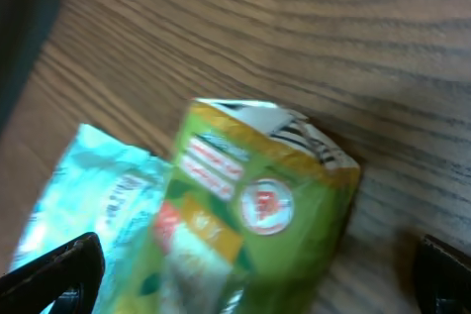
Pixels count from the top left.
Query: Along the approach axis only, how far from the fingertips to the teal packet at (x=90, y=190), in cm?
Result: 4.8 cm
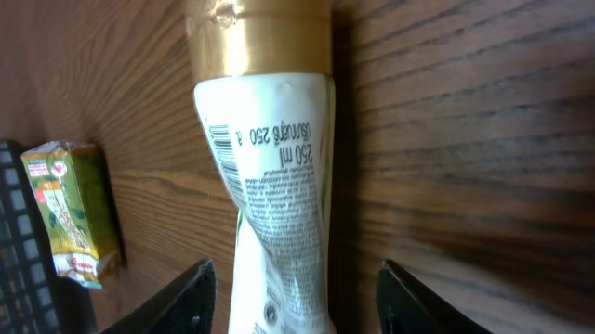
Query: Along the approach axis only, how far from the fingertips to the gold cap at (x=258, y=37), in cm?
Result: 1.7 cm
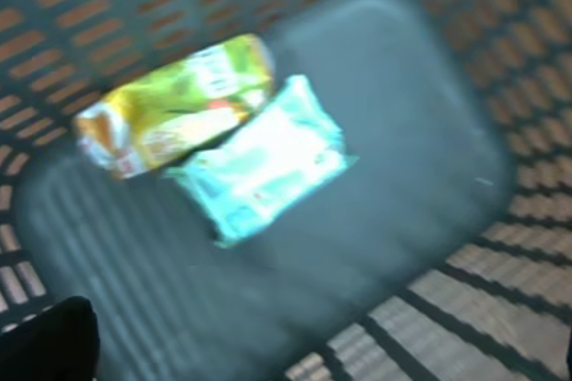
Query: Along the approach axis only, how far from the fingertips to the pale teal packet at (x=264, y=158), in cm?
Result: 25.0 cm
